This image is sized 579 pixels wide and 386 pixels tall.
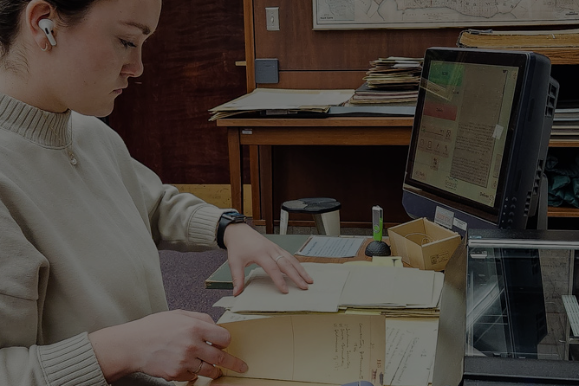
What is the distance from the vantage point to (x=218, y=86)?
463cm

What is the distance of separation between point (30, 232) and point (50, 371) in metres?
0.21

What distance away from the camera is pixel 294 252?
1.67 m

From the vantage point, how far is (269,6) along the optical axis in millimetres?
3458

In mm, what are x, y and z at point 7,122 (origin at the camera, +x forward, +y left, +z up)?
(1116, 404, 101)

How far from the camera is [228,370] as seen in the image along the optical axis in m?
1.06

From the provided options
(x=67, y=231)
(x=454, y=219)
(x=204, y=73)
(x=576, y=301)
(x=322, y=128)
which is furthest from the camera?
(x=204, y=73)

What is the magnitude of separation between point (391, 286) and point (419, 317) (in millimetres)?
93

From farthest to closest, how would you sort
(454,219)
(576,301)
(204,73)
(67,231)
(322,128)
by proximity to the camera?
(204,73), (322,128), (454,219), (67,231), (576,301)

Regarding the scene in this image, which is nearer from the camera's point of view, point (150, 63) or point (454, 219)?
point (454, 219)

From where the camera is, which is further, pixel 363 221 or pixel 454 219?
pixel 363 221

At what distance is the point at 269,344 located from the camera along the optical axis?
1032 millimetres

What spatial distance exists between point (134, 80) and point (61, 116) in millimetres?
3609

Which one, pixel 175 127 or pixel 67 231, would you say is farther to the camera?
pixel 175 127

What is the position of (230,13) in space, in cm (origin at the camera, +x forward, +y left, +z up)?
(451, 34, 104)

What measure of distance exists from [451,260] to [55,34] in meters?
0.64

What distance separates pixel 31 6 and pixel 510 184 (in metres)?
0.82

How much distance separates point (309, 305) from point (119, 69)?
44cm

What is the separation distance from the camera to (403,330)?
117cm

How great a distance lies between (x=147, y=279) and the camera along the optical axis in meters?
1.25

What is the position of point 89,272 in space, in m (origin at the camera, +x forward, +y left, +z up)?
(1.11, 0.29, -0.11)

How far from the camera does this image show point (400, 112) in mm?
2812

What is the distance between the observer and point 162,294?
51.2 inches
